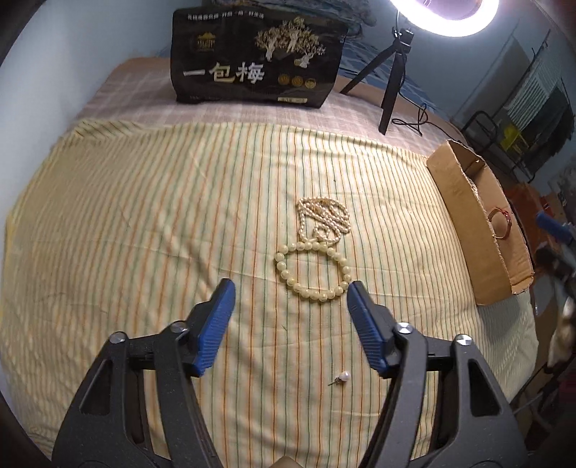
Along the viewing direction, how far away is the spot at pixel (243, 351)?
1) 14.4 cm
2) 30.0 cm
1
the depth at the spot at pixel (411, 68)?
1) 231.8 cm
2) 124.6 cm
2
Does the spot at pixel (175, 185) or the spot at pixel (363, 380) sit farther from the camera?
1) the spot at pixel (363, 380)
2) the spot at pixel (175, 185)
2
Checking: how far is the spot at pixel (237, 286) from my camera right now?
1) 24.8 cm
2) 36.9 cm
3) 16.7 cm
3
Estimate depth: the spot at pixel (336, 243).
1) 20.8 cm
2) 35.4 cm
1
